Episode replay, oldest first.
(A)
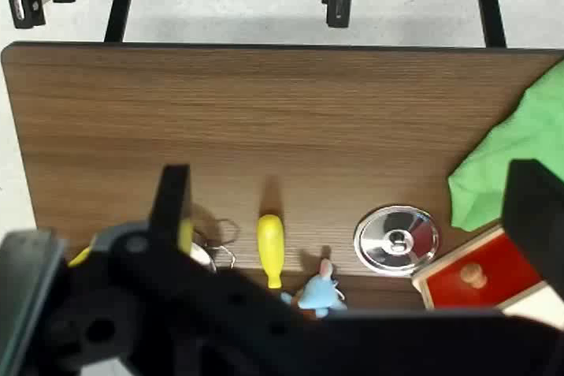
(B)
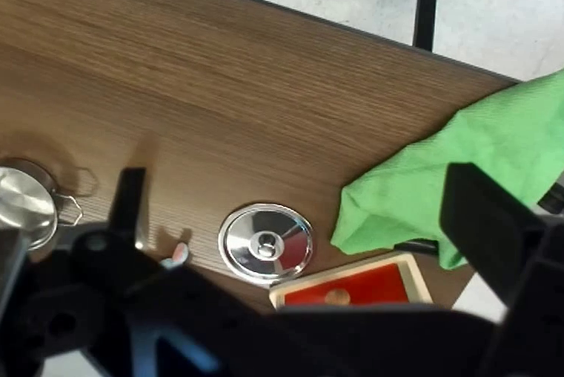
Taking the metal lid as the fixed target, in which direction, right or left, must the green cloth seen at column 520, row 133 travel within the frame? left
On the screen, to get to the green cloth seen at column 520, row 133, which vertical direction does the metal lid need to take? up
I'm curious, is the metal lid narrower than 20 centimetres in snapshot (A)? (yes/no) Yes
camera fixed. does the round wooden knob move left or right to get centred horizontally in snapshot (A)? left
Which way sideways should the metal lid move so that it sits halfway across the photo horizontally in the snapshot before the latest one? left
